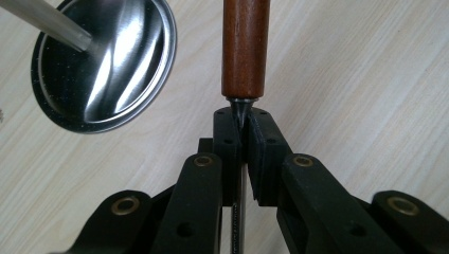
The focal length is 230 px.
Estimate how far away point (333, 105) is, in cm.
15.7
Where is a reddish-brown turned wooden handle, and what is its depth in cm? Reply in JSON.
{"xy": [247, 13], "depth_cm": 8.5}
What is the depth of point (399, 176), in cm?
14.2
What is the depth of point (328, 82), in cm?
16.0
